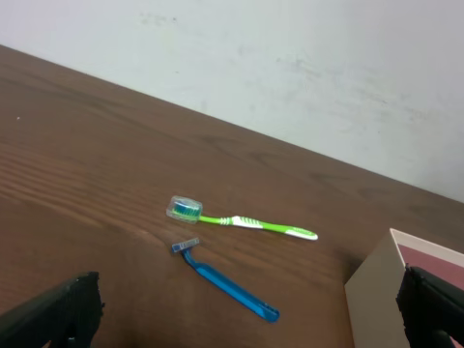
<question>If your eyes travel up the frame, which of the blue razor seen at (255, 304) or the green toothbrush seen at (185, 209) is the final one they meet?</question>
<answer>the green toothbrush</answer>
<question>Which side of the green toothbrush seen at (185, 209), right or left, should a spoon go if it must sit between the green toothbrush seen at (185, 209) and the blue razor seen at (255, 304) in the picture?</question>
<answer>right</answer>
